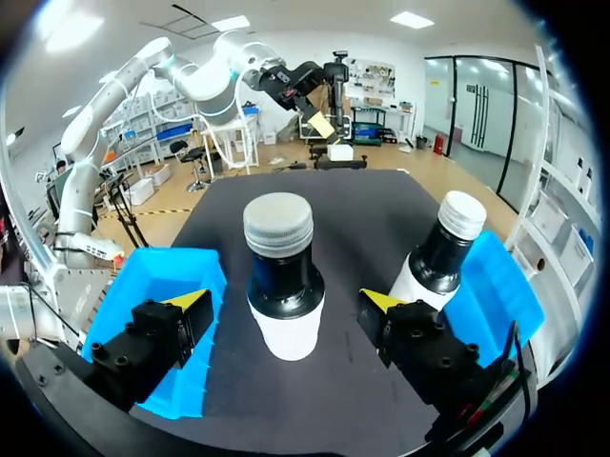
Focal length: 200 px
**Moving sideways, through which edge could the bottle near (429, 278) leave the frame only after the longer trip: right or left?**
left

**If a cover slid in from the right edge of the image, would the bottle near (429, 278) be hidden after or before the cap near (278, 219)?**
before

